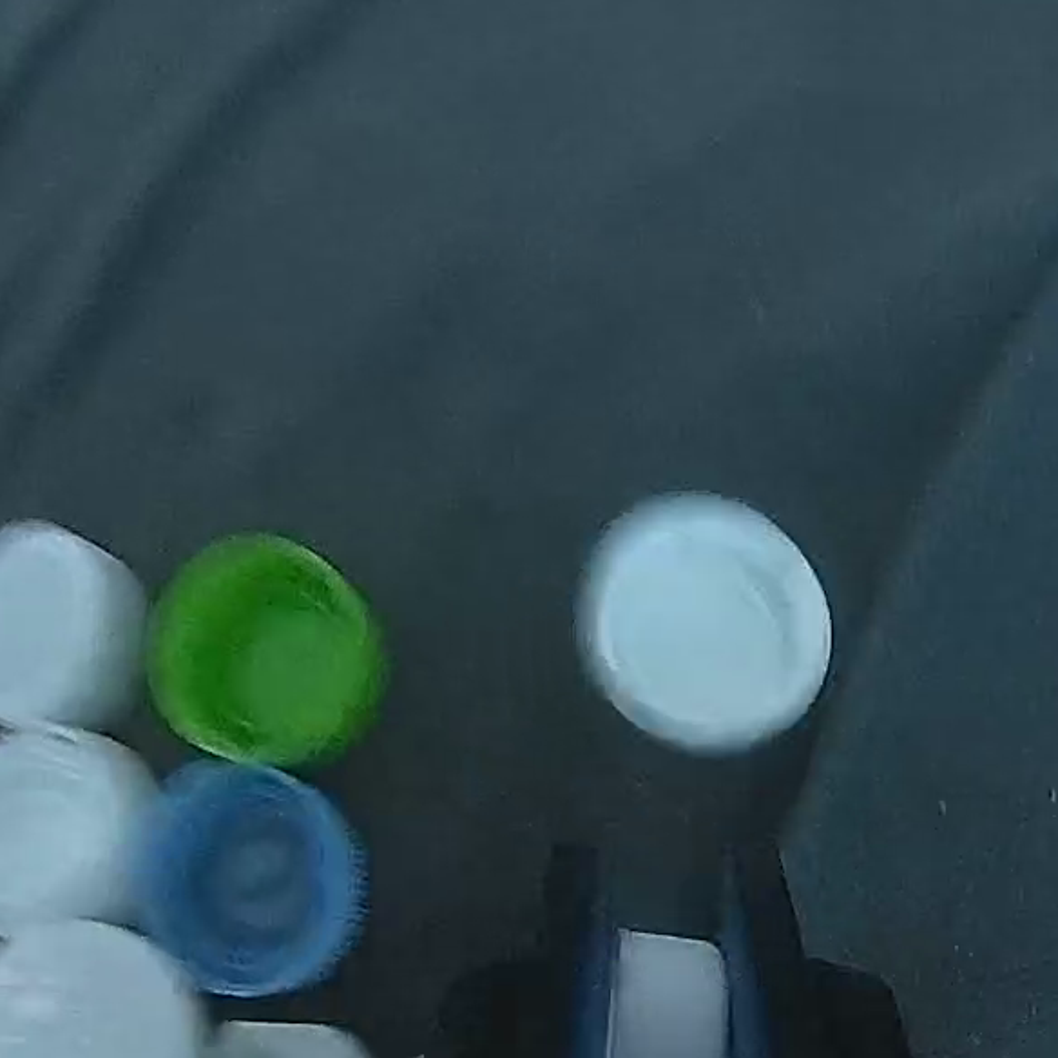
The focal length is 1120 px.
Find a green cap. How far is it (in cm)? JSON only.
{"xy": [265, 649], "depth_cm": 15.4}
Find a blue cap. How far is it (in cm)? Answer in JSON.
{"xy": [245, 854], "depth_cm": 14.4}
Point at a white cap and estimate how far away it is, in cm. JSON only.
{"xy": [44, 616], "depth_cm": 15.2}
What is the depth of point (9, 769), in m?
0.141
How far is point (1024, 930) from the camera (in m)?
0.138
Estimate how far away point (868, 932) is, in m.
0.140
